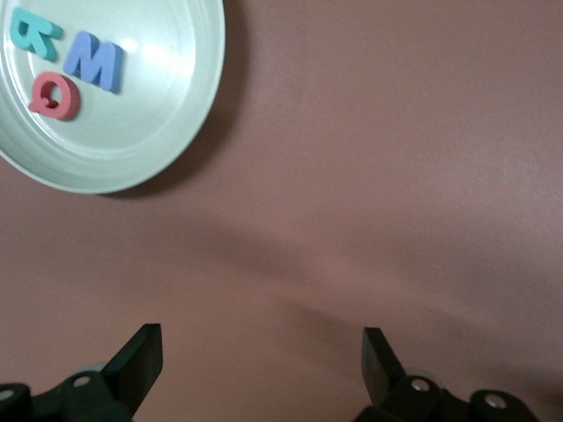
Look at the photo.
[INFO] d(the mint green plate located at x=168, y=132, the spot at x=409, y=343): 22.5 cm
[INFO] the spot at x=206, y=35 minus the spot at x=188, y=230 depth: -3.9 cm
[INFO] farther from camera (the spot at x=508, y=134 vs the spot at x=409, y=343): The spot at x=409, y=343
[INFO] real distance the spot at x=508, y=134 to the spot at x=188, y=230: 22.4 cm
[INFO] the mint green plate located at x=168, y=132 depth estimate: 23.1 cm
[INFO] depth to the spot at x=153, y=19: 22.6 cm
